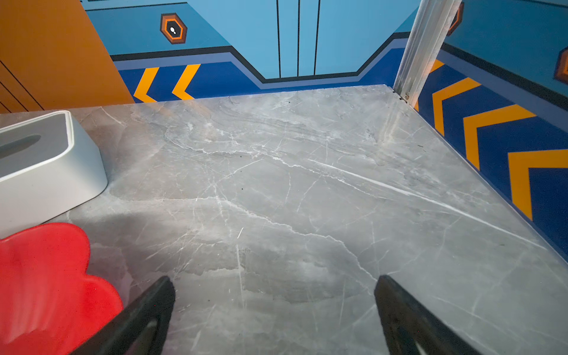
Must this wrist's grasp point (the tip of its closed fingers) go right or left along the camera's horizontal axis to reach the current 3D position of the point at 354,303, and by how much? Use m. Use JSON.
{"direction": "right", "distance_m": 0.062}

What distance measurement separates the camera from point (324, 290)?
0.164m

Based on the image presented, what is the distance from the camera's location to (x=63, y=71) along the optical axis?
0.391 m

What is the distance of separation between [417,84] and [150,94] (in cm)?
55.9

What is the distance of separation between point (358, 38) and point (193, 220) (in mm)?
413

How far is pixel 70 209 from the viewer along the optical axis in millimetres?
233

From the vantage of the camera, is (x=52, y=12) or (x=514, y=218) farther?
(x=52, y=12)

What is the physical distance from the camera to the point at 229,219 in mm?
214

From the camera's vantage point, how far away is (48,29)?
34.6cm

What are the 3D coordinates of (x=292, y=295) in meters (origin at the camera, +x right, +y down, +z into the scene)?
(0.012, 0.094, 0.163)

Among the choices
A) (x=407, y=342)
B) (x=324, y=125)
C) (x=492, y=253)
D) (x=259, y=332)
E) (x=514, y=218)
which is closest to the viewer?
(x=407, y=342)

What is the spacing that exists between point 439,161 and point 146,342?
32.4cm

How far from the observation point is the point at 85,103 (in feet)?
1.424

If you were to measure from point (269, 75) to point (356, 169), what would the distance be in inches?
10.86

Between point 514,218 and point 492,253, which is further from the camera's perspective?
point 514,218

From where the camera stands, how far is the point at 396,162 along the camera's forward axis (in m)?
0.258

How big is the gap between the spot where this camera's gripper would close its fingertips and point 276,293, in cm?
8.3

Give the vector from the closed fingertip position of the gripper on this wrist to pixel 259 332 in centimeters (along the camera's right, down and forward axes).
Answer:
(-1.2, 6.1, 5.4)

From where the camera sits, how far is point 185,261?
186 millimetres

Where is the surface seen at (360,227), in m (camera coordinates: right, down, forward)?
(0.084, 0.052, 0.201)

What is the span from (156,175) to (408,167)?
0.326 meters

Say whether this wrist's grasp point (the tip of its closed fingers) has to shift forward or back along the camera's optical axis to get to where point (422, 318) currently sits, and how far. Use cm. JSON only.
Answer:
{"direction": "back", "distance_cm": 2.7}

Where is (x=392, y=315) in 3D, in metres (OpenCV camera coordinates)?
(0.048, 0.056, 0.082)

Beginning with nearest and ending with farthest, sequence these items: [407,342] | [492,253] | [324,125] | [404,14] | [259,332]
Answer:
[407,342]
[259,332]
[492,253]
[324,125]
[404,14]

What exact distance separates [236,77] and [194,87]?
3.62 inches

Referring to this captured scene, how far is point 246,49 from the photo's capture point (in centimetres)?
38.5

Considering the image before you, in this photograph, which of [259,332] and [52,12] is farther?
[52,12]
